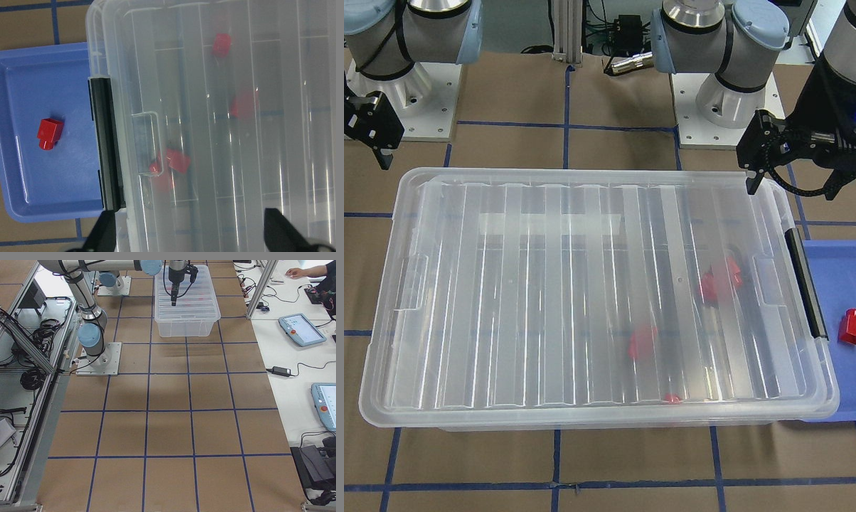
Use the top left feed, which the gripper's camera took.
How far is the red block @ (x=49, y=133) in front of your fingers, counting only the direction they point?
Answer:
Close to 0.291 m.
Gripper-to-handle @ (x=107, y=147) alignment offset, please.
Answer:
Needs 0.092 m to the left and 0.014 m up to point at the handle @ (x=107, y=147).
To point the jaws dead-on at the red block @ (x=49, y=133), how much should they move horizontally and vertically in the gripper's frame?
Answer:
It needs 0.237 m to the left and 0.012 m up.
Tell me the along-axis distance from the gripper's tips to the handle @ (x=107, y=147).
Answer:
0.153 m in the pointing direction.
